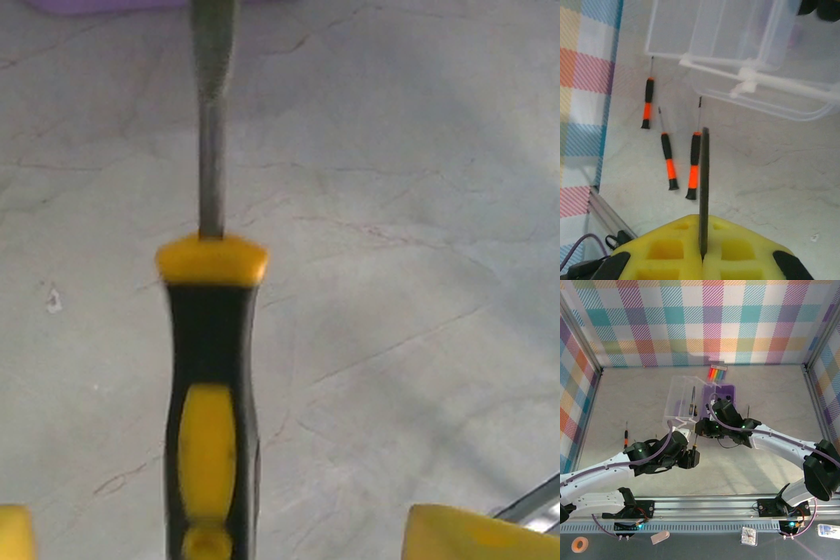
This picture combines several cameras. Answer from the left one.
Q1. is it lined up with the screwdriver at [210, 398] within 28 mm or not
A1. Yes

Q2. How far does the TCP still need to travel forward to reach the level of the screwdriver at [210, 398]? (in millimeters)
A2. 12

